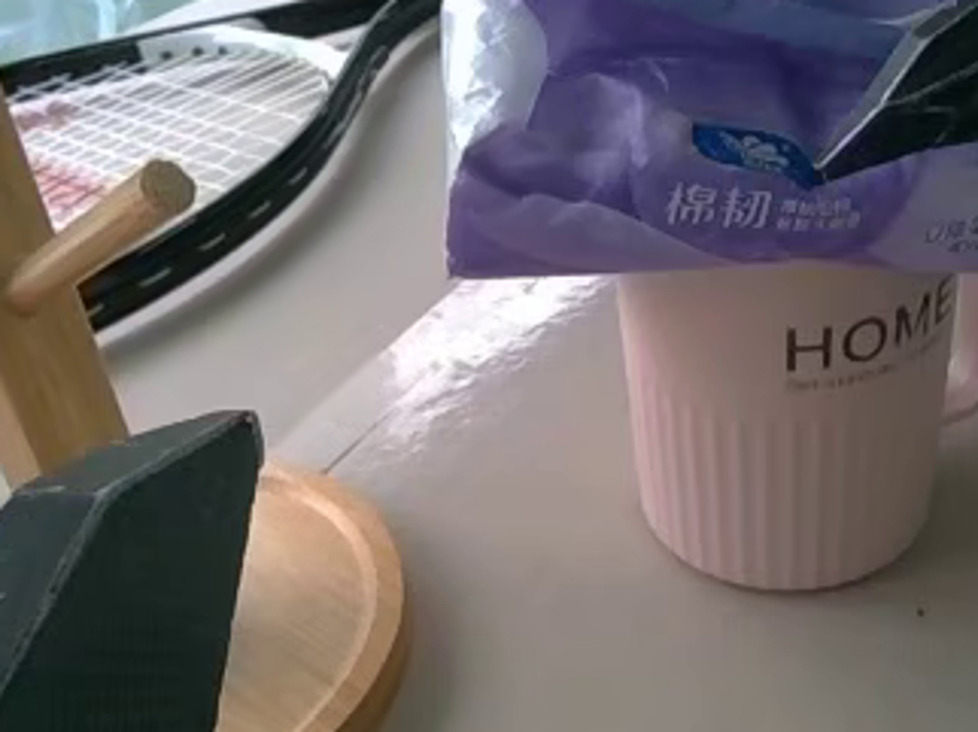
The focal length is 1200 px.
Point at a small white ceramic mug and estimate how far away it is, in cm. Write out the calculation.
Position in the image: (812, 441)
Opposite edges: (633, 428), (943, 428)
Apparent size = 943 - 633 = 310 px
True size ≈ 6.9 cm
Depth = focal length * true size / apparent size = 1200 * 6.9 / 310 = 26.7 cm
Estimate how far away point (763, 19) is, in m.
0.217
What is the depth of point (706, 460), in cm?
26.4
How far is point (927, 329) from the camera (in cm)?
24.3
